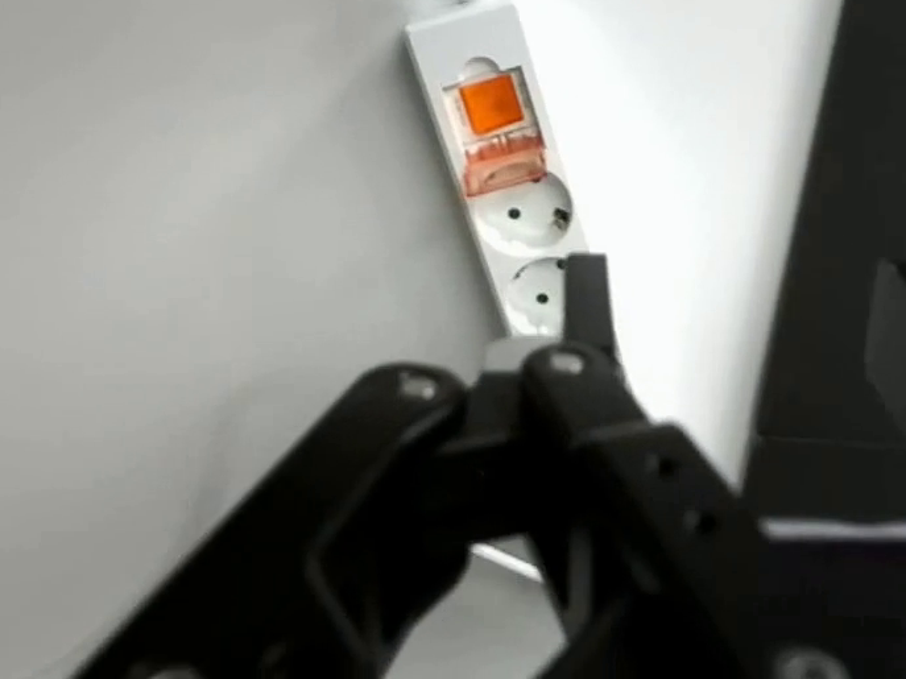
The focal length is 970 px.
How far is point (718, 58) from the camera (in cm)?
41.6
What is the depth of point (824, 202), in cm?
43.8
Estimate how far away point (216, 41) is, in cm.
40.4
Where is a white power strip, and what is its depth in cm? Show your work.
Location: (471, 57)
Opposite edges: (455, 187), (558, 154)
Size in the image = √((558 − 455)² + (187 − 154)²) = 108 px
Physical size ≈ 4.4 cm
Depth = focal length × physical size ÷ size in the image = 970 × 4.4 ÷ 108 = 39.5 cm
